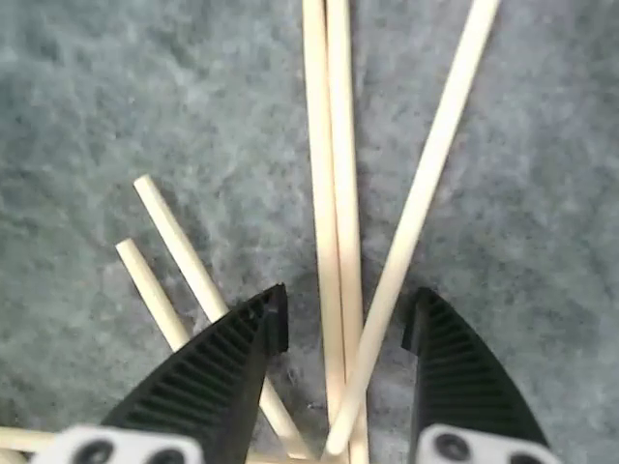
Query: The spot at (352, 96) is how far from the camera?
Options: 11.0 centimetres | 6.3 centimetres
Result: 11.0 centimetres
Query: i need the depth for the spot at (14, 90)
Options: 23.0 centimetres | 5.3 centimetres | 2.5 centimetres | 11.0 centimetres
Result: 11.0 centimetres
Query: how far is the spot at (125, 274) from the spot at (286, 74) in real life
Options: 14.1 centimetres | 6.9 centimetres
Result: 6.9 centimetres
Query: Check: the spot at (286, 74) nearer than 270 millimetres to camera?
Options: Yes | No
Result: Yes
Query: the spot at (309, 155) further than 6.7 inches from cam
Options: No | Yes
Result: No
